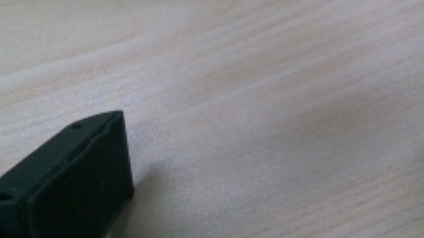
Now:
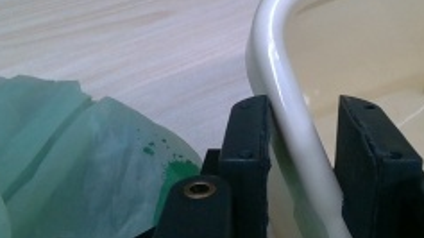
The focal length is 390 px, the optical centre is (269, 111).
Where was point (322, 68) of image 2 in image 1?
out of view
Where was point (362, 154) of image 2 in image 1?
on the gripper
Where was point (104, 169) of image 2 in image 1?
out of view
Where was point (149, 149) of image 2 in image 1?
out of view
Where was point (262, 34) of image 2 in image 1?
out of view
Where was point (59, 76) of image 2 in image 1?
out of view
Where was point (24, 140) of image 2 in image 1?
out of view
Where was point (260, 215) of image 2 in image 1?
on the gripper
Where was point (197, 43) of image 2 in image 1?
out of view
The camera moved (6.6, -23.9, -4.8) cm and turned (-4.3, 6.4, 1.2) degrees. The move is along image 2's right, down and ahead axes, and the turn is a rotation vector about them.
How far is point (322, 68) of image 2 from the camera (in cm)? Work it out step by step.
Same point in image 1: out of view, so can't triangulate
Estimated depth ~ 18.3 cm
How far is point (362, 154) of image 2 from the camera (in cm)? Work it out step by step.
Same point in image 1: it moves with the camera, so can't triangulate
Estimated depth ~ 7.9 cm
